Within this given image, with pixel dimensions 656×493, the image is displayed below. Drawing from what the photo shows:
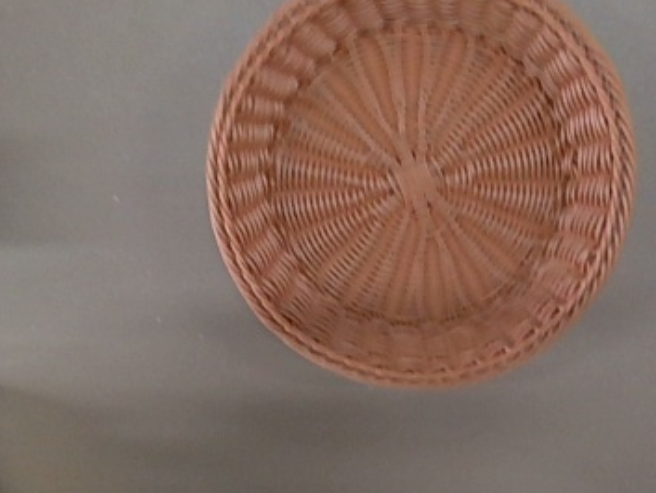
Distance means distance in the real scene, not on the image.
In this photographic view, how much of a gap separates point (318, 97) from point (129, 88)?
0.471 ft

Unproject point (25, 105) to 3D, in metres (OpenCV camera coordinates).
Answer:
(-0.229, -0.106, 0.570)

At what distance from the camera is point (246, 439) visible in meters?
0.592

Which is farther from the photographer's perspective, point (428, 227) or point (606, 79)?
point (428, 227)

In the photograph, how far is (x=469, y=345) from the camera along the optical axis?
0.527 meters

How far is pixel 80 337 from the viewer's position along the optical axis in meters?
0.592

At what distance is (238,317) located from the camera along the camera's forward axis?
578mm

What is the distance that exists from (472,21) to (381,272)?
18.9cm

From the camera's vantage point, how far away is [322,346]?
52.5 cm

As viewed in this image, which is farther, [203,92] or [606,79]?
[203,92]

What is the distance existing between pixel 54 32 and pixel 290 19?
0.191 m

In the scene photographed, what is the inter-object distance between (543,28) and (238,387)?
35.2 centimetres

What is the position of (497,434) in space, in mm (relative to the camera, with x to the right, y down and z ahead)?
(139, 153, 572)

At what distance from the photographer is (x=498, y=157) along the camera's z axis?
1.749 feet

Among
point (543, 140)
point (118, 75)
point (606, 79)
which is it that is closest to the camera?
point (606, 79)

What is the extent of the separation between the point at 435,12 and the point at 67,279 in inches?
13.67

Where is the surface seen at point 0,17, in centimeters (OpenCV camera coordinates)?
(-24.1, -16.7, 56.3)

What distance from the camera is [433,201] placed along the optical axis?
0.541 meters

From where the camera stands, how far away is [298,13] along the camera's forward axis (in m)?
0.489

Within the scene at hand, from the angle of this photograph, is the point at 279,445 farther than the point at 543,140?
Yes

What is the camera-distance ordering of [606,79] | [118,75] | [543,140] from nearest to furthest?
[606,79] → [543,140] → [118,75]

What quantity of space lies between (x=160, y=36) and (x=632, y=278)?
40.0 cm

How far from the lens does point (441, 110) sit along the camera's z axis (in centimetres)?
53.4
